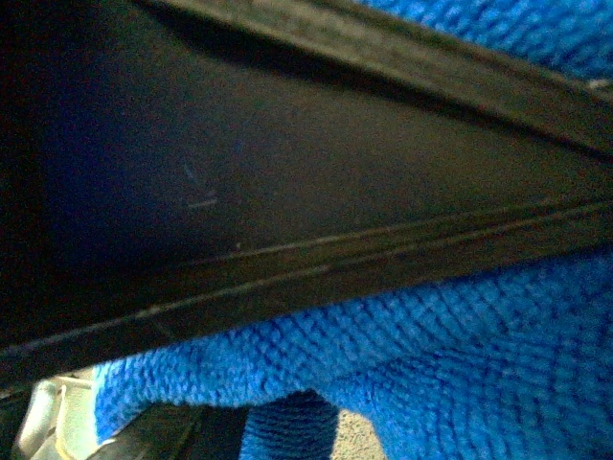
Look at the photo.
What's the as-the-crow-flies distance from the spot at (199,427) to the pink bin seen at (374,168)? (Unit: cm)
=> Not in the image
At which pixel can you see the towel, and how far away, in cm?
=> (460,364), 6.3 centimeters
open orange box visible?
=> No
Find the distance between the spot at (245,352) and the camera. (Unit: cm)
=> 6.4
